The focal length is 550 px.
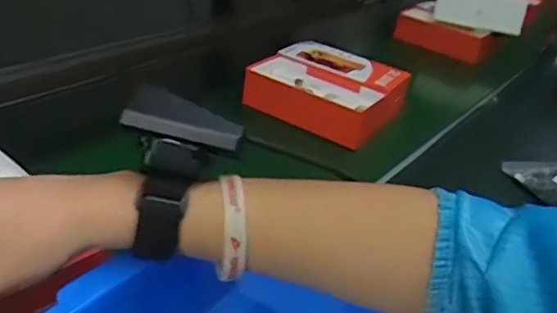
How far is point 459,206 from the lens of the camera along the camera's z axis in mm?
312

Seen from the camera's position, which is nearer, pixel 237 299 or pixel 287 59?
pixel 237 299

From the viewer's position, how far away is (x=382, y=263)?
1.042 feet

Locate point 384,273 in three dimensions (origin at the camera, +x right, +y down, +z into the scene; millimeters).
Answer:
(61, 67, 317)

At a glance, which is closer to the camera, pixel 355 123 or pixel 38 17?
pixel 355 123

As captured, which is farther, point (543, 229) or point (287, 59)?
point (287, 59)

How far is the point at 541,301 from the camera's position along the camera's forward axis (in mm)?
260

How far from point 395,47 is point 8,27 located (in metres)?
0.777

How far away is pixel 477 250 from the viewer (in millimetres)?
287

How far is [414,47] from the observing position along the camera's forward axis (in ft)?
3.647

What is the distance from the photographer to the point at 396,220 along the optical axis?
315mm

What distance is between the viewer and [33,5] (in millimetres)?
1067

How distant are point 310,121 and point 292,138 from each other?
0.041 meters

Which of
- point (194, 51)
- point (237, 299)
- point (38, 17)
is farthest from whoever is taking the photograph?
point (194, 51)

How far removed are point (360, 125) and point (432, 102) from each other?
19.61 inches

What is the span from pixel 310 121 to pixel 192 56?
1057 mm

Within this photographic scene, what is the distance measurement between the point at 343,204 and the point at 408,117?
2.911ft

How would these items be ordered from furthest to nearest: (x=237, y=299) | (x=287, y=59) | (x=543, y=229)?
1. (x=287, y=59)
2. (x=237, y=299)
3. (x=543, y=229)

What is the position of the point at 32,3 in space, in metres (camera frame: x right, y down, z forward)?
(-0.476, -0.295, 1.065)

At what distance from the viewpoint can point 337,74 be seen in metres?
0.759

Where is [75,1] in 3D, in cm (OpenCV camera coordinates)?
(-40.3, -30.8, 109.4)

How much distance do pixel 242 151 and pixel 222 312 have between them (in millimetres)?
159

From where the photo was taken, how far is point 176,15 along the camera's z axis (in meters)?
1.601
